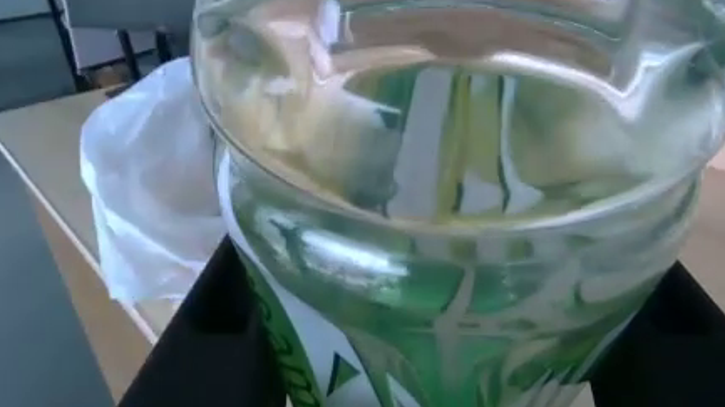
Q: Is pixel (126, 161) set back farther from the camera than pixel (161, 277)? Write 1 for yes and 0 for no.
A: 1
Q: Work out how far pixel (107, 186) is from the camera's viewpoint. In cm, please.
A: 48.4 cm
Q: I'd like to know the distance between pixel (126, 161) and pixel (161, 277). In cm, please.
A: 15.7 cm
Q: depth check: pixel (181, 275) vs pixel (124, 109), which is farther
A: pixel (124, 109)
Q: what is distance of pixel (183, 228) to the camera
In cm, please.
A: 49.2 cm
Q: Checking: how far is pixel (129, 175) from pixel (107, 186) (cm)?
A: 3.0 cm
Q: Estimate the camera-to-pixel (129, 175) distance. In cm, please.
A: 51.0 cm
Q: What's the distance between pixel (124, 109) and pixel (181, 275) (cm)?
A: 18.4 cm
